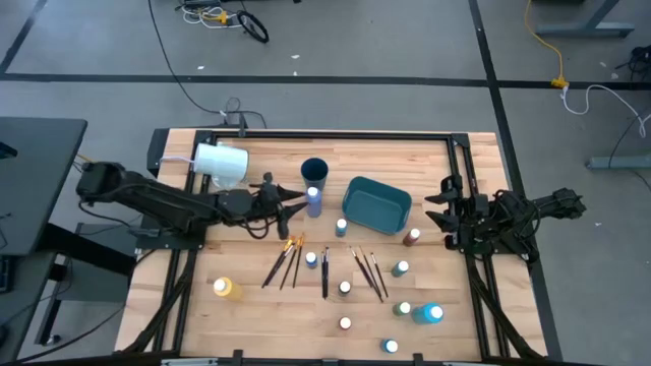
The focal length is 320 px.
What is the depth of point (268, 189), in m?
0.777
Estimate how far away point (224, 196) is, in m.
0.732
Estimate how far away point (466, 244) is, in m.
0.750
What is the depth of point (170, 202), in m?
0.735
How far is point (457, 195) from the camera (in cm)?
80.6
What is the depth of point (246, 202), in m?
0.735
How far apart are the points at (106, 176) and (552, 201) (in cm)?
110.1
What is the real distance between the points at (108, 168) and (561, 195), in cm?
112.9
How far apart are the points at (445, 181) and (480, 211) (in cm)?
14.3
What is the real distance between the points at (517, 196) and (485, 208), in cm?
10.1
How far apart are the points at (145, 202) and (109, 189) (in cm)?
10.9
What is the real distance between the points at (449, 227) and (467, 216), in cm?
5.1
